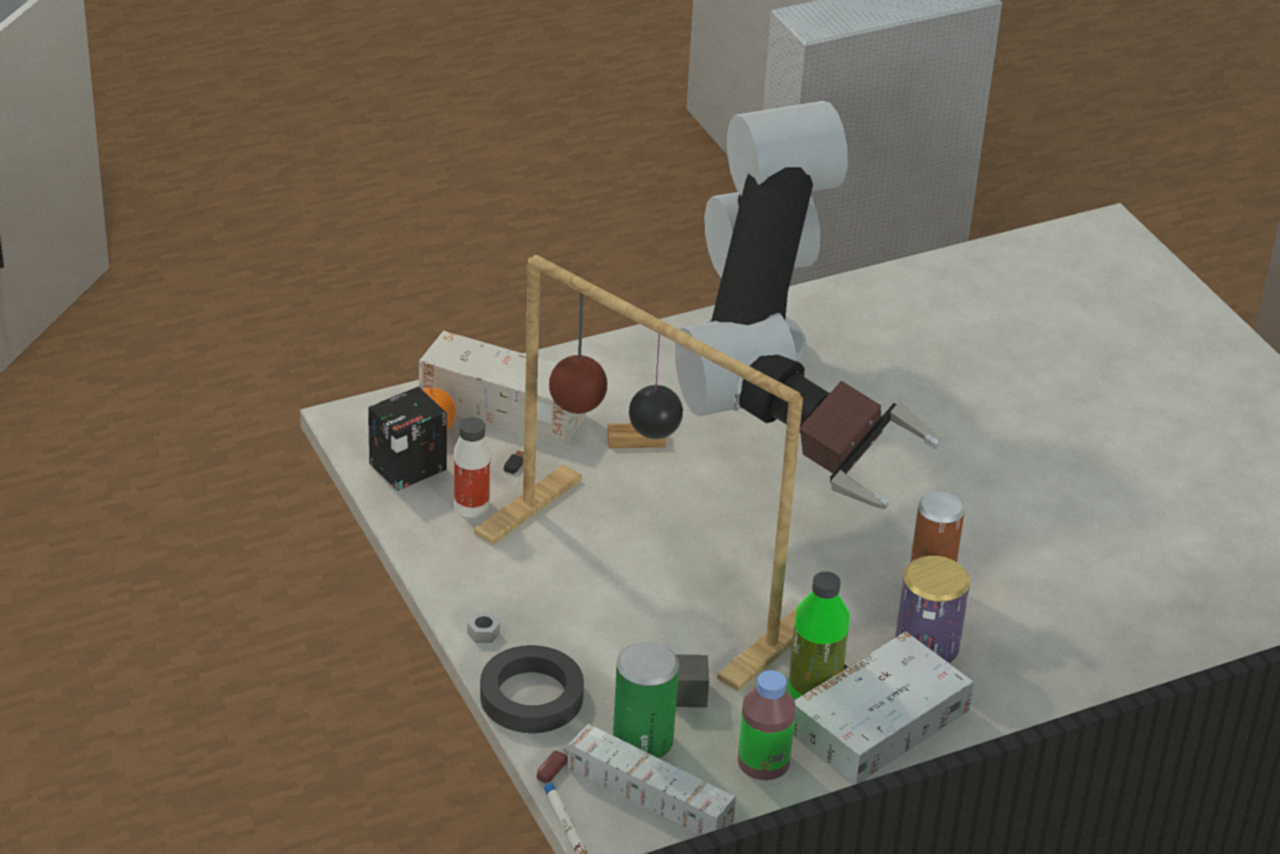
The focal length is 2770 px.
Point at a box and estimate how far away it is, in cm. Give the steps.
Position in the image: (407, 438)
Endpoints: (391, 397), (424, 478)
Apparent span = √((424 − 391)² + (478 − 397)²) = 87 px
True span ≈ 10.7 cm
Distance = focal length × true span / apparent span = 2770 × 10.7 / 87 = 340.7 cm
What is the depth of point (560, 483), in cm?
331.9
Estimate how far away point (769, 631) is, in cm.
310.3
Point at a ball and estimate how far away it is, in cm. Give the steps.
Position in the image: (578, 384)
Endpoints: (549, 384), (607, 384)
Apparent span = 607 − 549 = 58 px
True span ≈ 6.5 cm
Distance = focal length × true span / apparent span = 2770 × 6.5 / 58 = 310.4 cm
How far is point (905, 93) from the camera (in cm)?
488.0
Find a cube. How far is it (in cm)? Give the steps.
Position in the image: (693, 681)
Endpoints: (692, 655), (692, 706)
Apparent span = 706 − 655 = 51 px
True span ≈ 5.6 cm
Distance = focal length × true span / apparent span = 2770 × 5.6 / 51 = 304.2 cm
